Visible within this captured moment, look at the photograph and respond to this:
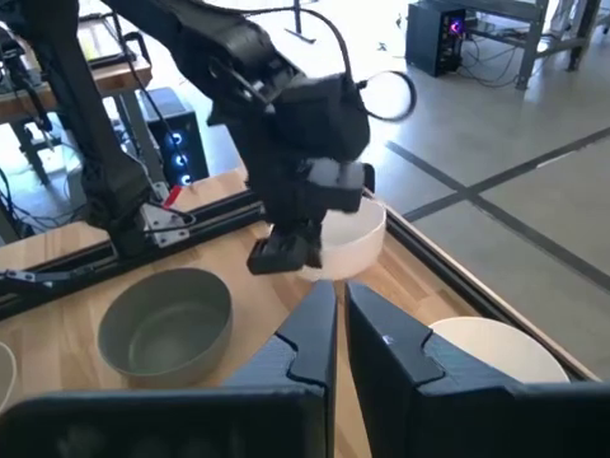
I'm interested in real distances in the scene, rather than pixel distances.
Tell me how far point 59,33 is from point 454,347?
0.533 meters

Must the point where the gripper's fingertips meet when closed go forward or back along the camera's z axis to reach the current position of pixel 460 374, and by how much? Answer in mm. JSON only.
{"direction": "back", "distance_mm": 47}

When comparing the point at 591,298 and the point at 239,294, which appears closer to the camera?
the point at 239,294

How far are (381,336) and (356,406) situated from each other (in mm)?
412

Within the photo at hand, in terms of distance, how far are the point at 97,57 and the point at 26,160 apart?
170.1cm

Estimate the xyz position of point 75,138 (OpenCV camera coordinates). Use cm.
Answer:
(-28.7, -11.4, 52.1)

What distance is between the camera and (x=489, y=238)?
6.207 ft

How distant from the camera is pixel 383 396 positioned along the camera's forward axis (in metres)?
0.077

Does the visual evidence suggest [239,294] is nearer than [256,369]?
No

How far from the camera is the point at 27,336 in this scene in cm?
56.2

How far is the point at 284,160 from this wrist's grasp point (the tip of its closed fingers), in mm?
299

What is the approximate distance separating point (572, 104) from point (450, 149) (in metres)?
1.091

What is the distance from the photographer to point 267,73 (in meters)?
0.370

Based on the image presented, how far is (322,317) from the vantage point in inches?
3.25

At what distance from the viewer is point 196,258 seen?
25.81 inches

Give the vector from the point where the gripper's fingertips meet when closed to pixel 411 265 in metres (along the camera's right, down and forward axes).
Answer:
(0.143, 0.035, 0.496)

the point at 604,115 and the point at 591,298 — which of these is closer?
the point at 591,298

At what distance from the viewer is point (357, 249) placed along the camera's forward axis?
1.704 feet

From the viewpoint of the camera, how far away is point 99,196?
1.828ft

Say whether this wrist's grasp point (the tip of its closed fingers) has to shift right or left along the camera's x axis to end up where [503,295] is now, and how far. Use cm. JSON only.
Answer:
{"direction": "right", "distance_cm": 76.9}

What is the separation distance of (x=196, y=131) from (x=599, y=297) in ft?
6.222

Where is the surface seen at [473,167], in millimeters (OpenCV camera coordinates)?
(967, -354, 2374)

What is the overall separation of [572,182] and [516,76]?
1526 millimetres

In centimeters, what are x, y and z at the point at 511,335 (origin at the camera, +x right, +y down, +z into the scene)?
(21.7, 11.1, 43.3)

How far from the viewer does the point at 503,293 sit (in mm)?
1633

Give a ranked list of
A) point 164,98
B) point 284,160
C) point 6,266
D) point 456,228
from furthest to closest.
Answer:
point 164,98
point 456,228
point 6,266
point 284,160

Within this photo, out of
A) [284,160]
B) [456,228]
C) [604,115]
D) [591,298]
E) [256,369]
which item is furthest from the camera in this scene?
[604,115]
